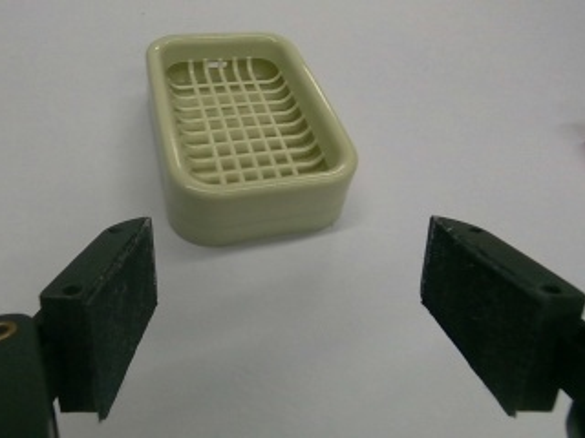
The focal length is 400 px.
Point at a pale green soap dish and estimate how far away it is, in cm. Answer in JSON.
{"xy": [258, 154], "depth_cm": 19.2}
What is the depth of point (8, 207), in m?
0.181
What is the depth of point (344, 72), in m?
0.273
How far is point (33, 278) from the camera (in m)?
0.161
